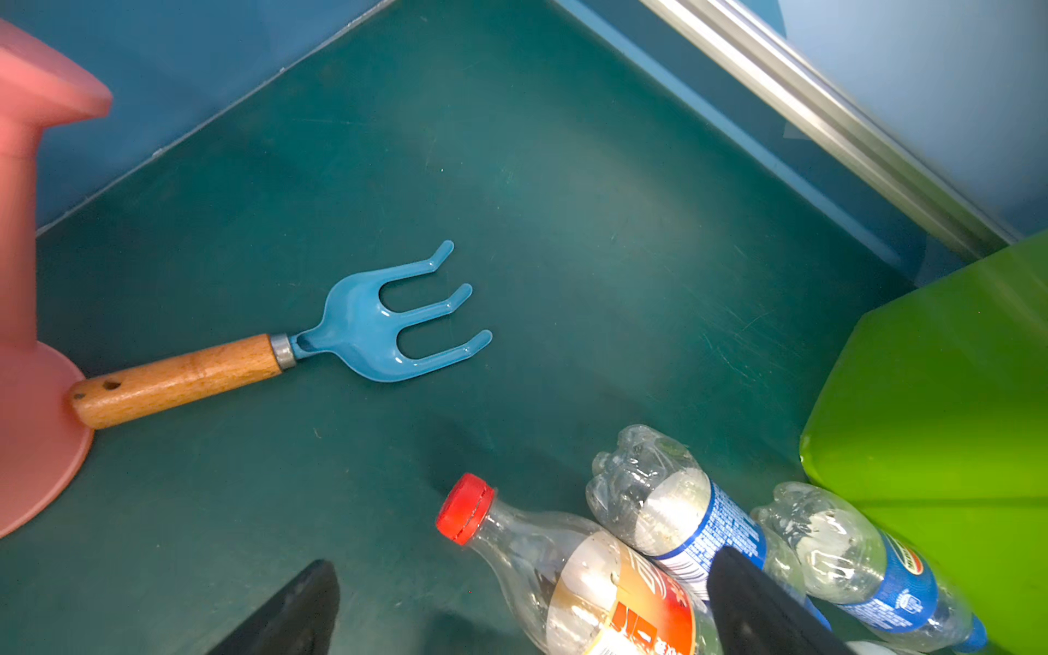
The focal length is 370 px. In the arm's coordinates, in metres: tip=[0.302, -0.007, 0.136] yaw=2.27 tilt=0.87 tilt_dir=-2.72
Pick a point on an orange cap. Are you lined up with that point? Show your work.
Orange cap: pixel (471, 499)
Going straight down, the gripper lands at: (456, 544)
Error right in the picture ≈ 0.005 m
Error up in the picture ≈ 0.019 m
Picture right, in the arm's axes = (cos(yaw), sin(yaw)) = (cos(2.27), sin(2.27)) = (-0.644, 0.765)
Picture up, in the arm's axes = (-sin(yaw), cos(yaw)) = (-0.765, -0.644)
Move = error right × picture right + error up × picture up = 0.005 × (-0.644, 0.765) + 0.019 × (-0.765, -0.644) = (-0.018, -0.008) m
New position = tip + move = (0.302, -0.007) + (-0.018, -0.008) = (0.284, -0.015) m
Distance to move = √((-0.018)² + (-0.008)²) = 0.01970 m
Lined up (within 0.02 m)? 0.01970 < 0.02, so yes
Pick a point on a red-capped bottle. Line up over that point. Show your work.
Red-capped bottle: pixel (595, 601)
Going straight down, the gripper lands at: (456, 544)
Error right in the picture ≈ 0.060 m
Error up in the picture ≈ -0.022 m
Picture right, in the arm's axes = (cos(yaw), sin(yaw)) = (cos(2.27), sin(2.27)) = (-0.644, 0.765)
Picture up, in the arm's axes = (-sin(yaw), cos(yaw)) = (-0.765, -0.644)
Move = error right × picture right + error up × picture up = 0.060 × (-0.644, 0.765) + (-0.022) × (-0.765, -0.644) = (-0.022, 0.060) m
New position = tip + move = (0.302, -0.007) + (-0.022, 0.060) = (0.280, 0.053) m
Distance to move = √((-0.022)² + 0.060²) = 0.064 m
Lined up already (within 0.02 m)? 0.064 ≥ 0.02, so no
